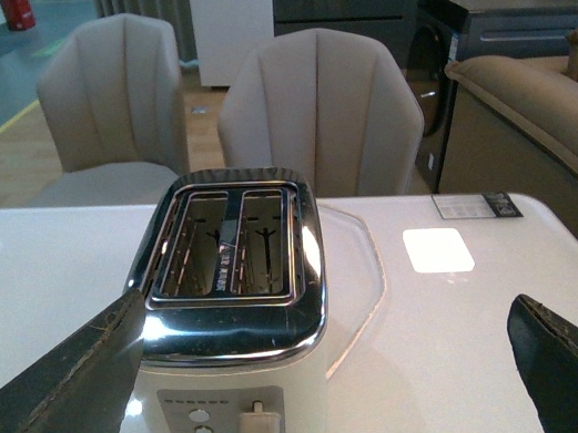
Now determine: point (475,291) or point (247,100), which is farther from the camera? point (247,100)
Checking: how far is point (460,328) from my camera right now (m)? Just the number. 0.527
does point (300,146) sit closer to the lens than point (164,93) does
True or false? True.
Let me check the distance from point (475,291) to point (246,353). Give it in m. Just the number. 0.406
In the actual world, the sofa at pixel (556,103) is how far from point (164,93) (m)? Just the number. 1.117
